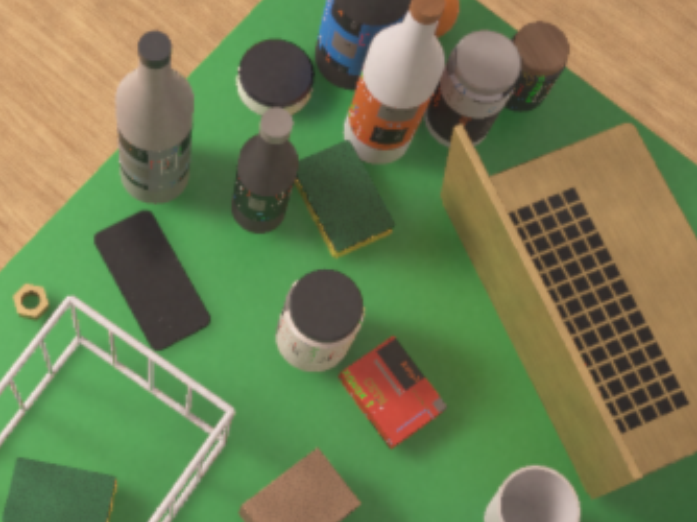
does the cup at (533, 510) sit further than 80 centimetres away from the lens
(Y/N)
Y
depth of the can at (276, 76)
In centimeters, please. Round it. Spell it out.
one hundred forty-six centimetres
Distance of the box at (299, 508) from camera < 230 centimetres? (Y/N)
Y
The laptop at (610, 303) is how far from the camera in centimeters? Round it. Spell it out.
one hundred forty-five centimetres
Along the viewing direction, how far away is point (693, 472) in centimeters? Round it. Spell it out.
one hundred forty-two centimetres
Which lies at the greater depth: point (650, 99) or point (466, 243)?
point (650, 99)
